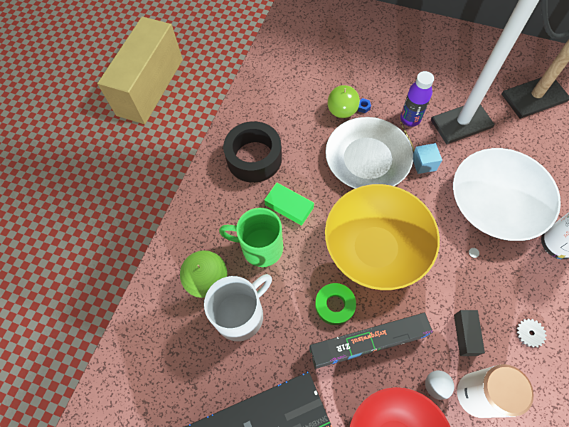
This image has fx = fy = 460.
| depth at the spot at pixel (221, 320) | 0.780m. |
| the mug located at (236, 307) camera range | 0.789m. |
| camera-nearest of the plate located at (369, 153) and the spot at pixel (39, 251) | The plate located at (369, 153). |
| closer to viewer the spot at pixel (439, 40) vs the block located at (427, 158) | The block located at (427, 158). |
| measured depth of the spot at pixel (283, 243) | 0.840m. |
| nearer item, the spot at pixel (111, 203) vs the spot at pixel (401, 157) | The spot at pixel (401, 157). |
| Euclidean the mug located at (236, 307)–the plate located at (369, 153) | 0.398m. |
